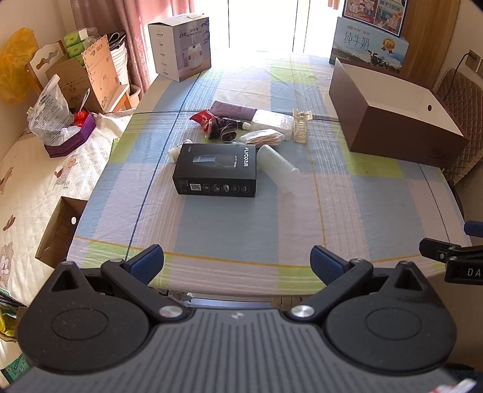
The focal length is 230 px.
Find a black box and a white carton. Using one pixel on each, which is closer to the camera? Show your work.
Black box: at (216, 170), depth ≈ 33.9 cm
White carton: at (181, 48), depth ≈ 52.1 cm
Comparison: 33.9 < 52.1
Closer: black box
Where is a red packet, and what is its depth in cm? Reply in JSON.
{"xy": [203, 118], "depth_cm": 45.2}
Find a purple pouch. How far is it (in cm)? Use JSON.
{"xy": [231, 109], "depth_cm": 48.7}
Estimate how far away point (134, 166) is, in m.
0.41
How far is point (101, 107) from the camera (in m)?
1.05
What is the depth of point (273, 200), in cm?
36.0
